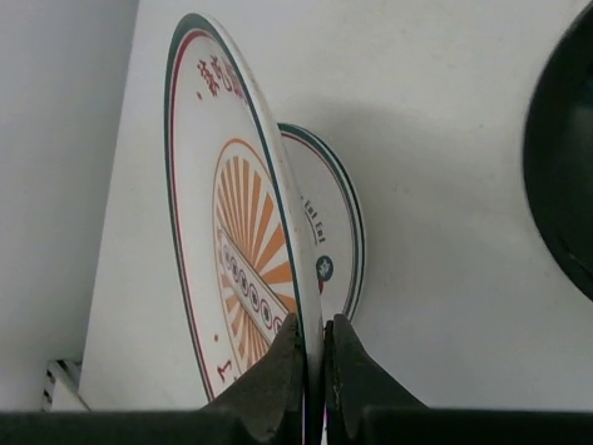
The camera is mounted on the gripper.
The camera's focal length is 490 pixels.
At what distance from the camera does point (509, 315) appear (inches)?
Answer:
9.4 inches.
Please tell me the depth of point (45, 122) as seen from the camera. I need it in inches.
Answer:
23.2 inches.
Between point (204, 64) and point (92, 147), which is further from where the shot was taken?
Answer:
Point (92, 147).
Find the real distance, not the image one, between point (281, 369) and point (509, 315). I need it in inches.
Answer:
7.1 inches.
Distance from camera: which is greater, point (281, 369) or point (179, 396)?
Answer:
Point (179, 396).
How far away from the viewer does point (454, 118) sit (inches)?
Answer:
10.5 inches.
